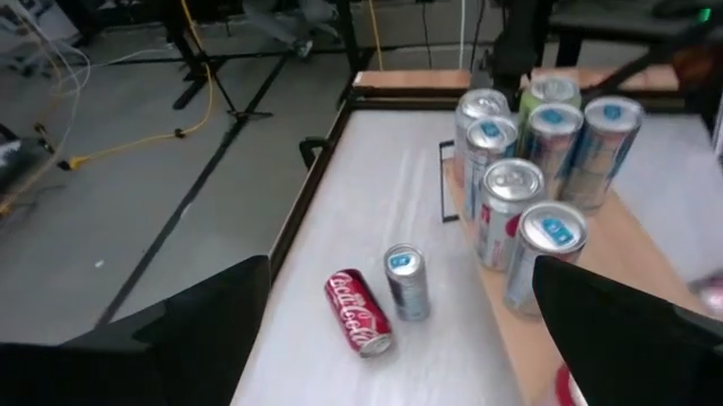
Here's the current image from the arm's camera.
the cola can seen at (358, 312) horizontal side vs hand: Left
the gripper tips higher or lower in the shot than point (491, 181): Lower
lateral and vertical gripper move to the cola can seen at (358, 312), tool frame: Left 0.02 m / down 0.25 m
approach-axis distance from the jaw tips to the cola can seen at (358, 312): 0.33 m
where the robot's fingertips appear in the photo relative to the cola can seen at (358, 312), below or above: Above
